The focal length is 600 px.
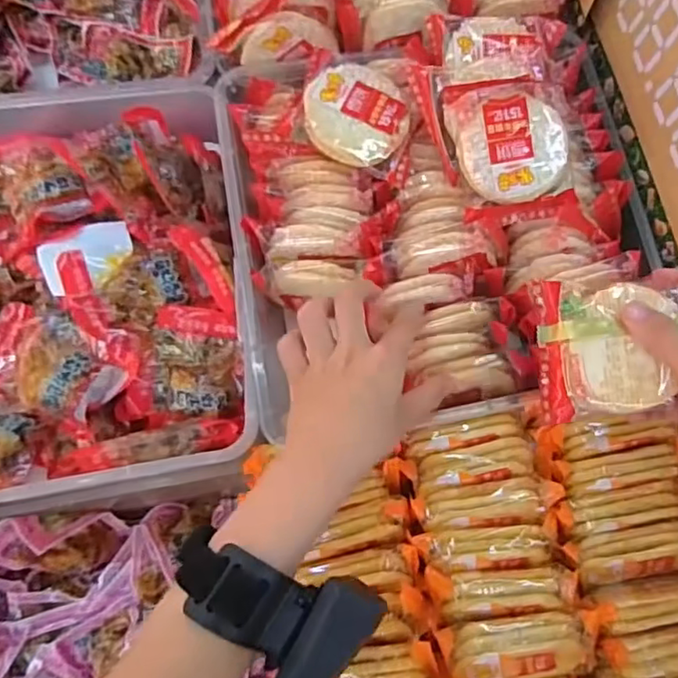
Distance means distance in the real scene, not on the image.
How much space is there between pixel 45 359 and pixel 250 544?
0.24 m

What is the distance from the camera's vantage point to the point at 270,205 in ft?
1.52

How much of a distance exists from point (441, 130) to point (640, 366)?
22.2 cm

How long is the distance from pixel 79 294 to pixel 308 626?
29.6 centimetres

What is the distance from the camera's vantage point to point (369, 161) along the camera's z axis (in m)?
0.43

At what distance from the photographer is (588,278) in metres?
0.40

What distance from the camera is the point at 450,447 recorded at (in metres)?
0.41

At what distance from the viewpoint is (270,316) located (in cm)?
47.8

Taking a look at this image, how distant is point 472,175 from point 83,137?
30.6 centimetres

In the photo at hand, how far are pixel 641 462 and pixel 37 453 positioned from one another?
42.9 centimetres

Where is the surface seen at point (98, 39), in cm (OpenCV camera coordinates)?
(-19.9, -25.8, 57.6)

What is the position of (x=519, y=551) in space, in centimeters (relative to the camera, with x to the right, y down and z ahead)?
(11.9, 13.9, 37.6)

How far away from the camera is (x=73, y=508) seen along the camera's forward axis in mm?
530

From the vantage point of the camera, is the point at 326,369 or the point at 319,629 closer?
the point at 319,629

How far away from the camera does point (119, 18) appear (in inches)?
22.75

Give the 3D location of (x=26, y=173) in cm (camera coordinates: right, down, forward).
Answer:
(-22.7, -12.5, 51.3)

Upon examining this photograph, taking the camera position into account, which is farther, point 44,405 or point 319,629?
point 44,405

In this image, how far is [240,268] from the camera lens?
17.58 inches

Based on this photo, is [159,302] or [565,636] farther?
[159,302]

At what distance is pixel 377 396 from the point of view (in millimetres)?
352

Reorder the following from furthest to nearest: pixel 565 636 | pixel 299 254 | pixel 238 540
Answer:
pixel 299 254 > pixel 565 636 > pixel 238 540

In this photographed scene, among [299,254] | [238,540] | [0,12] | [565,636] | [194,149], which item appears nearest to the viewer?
[238,540]

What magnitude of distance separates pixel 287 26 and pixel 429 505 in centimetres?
36.8
